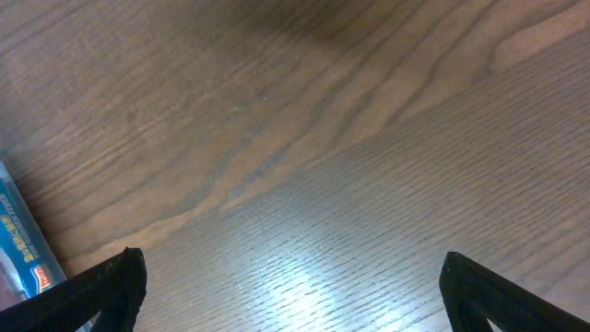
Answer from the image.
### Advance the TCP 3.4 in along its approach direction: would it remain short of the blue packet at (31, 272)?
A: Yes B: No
A

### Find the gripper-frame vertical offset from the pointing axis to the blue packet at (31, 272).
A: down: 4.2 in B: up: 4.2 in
A

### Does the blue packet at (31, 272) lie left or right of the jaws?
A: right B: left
B

